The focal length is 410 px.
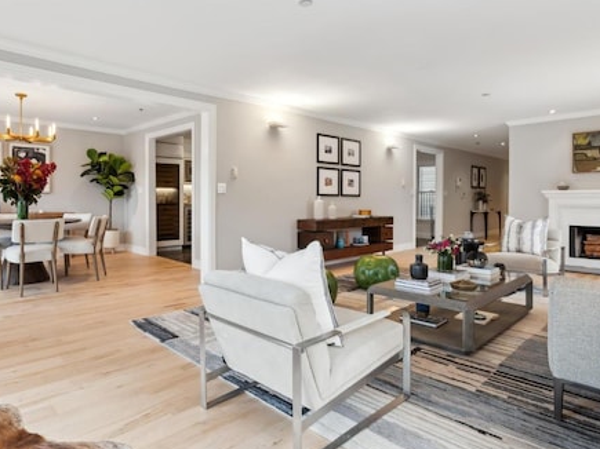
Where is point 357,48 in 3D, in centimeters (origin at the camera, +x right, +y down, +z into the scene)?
(51, -159, 367)

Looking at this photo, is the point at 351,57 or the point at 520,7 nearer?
the point at 520,7

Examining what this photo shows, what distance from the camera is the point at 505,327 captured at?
3437 millimetres

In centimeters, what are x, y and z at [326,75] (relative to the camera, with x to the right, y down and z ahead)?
(27, -164, 444)

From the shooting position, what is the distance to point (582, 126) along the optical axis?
661cm

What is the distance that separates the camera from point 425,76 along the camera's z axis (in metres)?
4.56

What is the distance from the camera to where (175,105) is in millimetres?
4597

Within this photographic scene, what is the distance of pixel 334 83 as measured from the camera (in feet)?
15.6

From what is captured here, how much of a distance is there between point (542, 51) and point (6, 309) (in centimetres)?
552

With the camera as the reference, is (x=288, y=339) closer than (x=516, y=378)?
Yes

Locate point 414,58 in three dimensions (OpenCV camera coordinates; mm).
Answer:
(1080, -1600, 3964)

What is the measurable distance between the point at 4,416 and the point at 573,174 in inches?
298

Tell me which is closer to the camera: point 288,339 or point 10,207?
point 288,339

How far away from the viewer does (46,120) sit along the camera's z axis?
6.63 meters

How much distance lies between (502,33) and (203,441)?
3.62 m

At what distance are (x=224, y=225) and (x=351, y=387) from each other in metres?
3.50

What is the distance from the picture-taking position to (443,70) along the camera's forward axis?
4.37 meters

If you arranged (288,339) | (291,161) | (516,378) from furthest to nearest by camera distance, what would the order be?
(291,161)
(516,378)
(288,339)

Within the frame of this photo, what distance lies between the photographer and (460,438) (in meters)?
1.97

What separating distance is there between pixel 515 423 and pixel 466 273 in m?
1.60

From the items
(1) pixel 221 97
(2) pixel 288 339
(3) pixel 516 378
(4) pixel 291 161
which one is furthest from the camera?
(4) pixel 291 161

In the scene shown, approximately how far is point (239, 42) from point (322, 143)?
3.26m

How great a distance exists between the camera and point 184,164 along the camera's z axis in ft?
27.5
